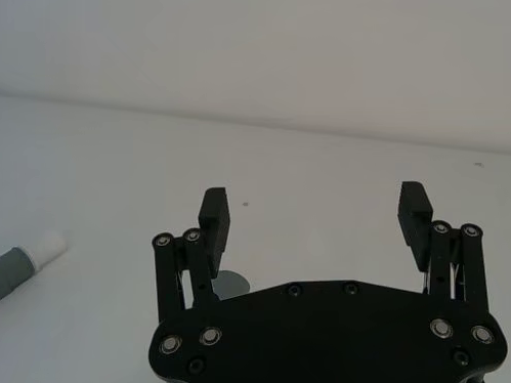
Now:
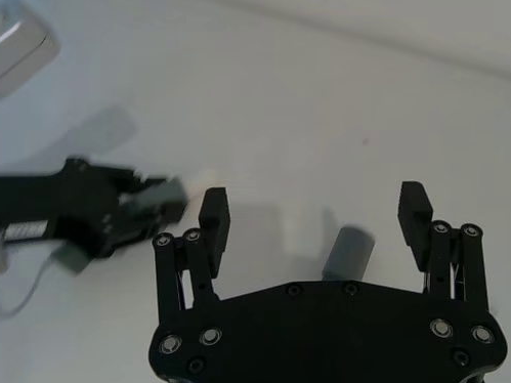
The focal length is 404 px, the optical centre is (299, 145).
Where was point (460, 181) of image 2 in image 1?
[360, 197]
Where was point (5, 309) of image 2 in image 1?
out of view
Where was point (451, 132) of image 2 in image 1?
[350, 158]
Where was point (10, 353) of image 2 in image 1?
out of view
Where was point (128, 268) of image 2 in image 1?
[2, 319]
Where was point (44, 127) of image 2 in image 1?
out of view
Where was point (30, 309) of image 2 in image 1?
out of view
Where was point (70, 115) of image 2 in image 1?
out of view
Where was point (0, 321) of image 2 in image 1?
out of view
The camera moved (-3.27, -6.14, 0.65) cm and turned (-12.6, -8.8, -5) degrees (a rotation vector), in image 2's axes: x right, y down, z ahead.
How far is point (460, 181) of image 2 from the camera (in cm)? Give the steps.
In image 1: (360, 197)
Lens distortion: small
Corrected for the turn = (360, 197) rotated by (12.6, 8.8, 5) degrees = (424, 116)
Parallax in y = 116 - 181 = -65 px
Pixels from centre = 116 - 145 = -29 px
Depth = (focal length * move down - pixels from centre * move ahead) / parallax = (404 * (-6.14) - (-29) * 0.65) / (-65) = (-2480.56 - (-18.85)) / (-65) = -2461.71 / (-65) = 37.9 cm
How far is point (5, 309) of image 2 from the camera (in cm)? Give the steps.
In image 1: out of view, so can't triangulate
Estimated depth: about 30.8 cm
